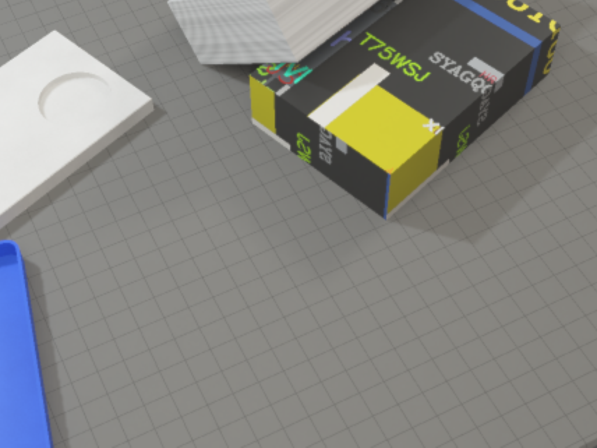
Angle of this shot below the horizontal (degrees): 54
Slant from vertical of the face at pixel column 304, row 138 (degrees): 0
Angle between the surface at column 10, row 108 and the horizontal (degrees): 0
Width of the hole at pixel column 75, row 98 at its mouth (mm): 39
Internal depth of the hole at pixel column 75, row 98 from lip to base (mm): 4
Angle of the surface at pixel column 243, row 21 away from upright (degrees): 0
